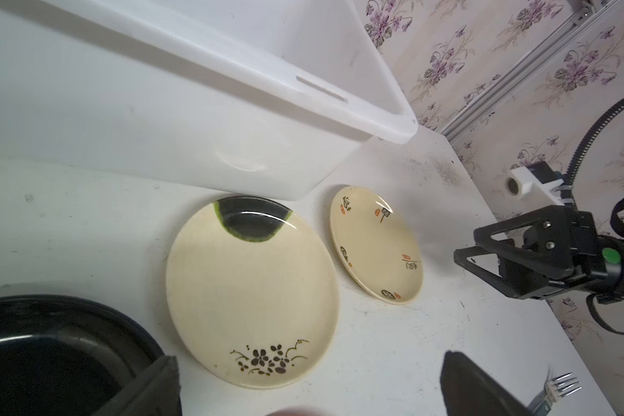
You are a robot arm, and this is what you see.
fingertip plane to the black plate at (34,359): 1.3 inches.
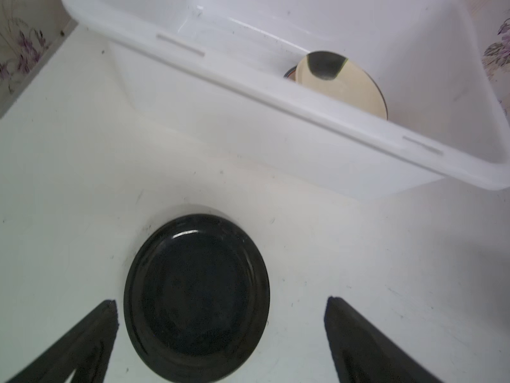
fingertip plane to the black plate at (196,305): 3.6 inches.
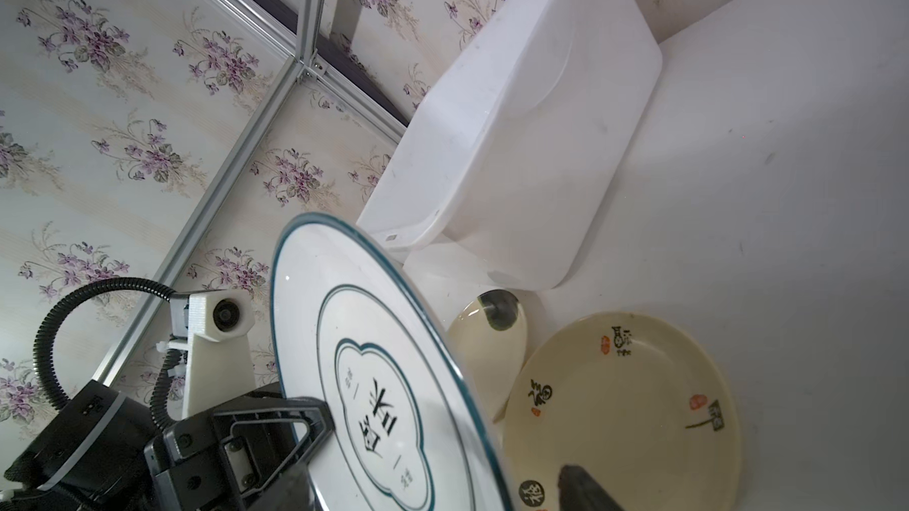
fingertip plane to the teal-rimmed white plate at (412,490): 1.0 inches.
